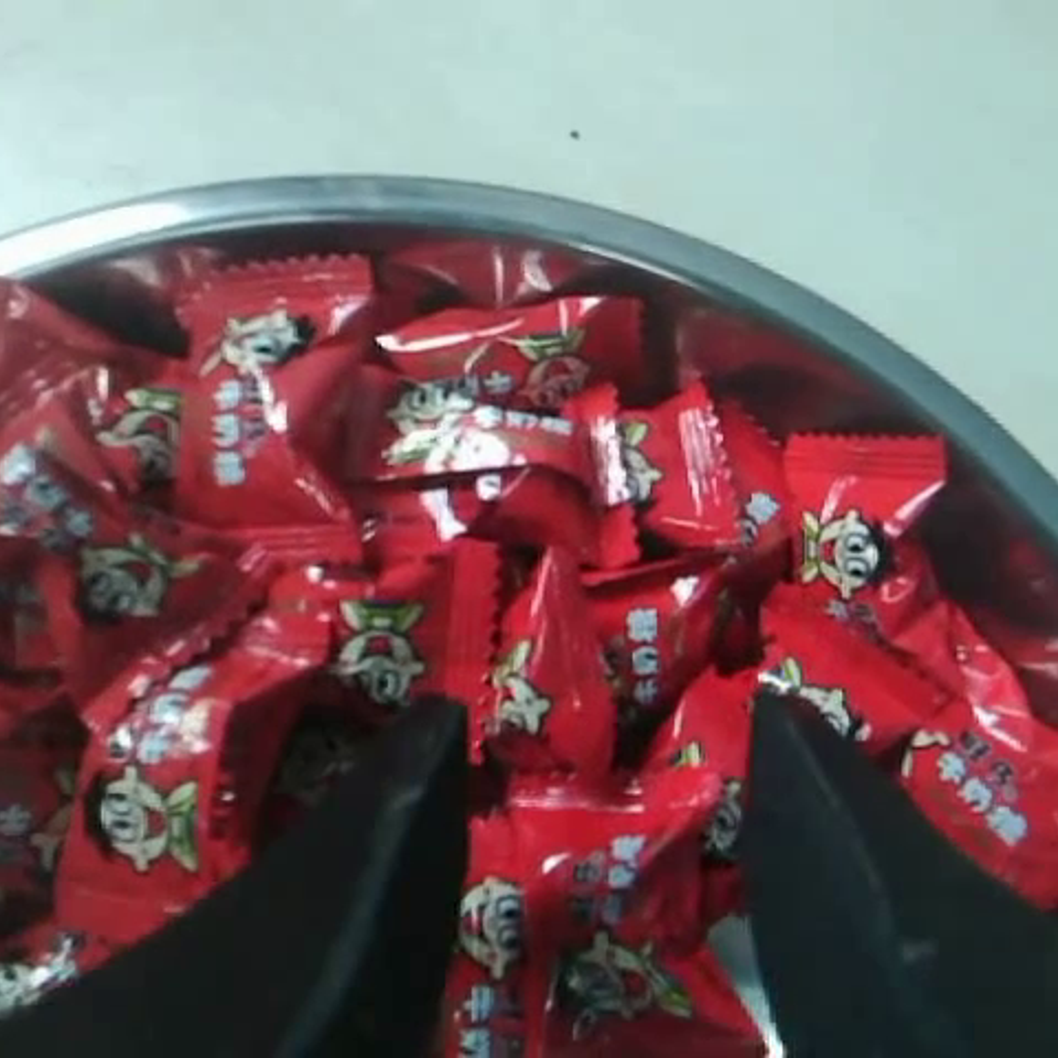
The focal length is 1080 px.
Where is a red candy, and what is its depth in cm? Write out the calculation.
Position in the image: (545, 710)
Opposite edges: (542, 770), (563, 553)
Size in pixels = sqrt((563 - 542)**2 + (770 - 553)**2) = 218 px
Physical size ~ 3.0 cm
Distance from the camera = focal length * physical size / size in pixels = 1080 * 3.0 / 218 = 14.9 cm
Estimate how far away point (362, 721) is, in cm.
15.0
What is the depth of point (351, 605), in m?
0.142
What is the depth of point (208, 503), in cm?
14.6
